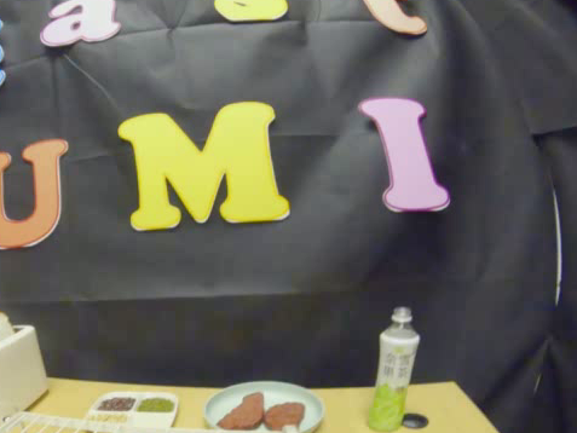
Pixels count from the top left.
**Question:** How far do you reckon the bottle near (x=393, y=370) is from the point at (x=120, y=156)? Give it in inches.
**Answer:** 29.4 inches

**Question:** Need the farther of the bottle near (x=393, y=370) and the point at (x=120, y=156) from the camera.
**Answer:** The point at (x=120, y=156) is more distant.

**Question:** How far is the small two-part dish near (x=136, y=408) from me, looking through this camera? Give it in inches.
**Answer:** It's roughly 22.1 inches from the lens.

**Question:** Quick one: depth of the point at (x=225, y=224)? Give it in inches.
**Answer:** It's 33.2 inches away.

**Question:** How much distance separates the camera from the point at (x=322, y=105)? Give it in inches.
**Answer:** About 35.0 inches.

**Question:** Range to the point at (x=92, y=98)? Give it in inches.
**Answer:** Roughly 33.1 inches from the viewpoint.

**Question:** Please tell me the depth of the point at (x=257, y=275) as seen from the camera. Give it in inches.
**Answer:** I'd say 33.0 inches.

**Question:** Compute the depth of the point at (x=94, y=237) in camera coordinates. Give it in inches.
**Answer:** 31.9 inches.

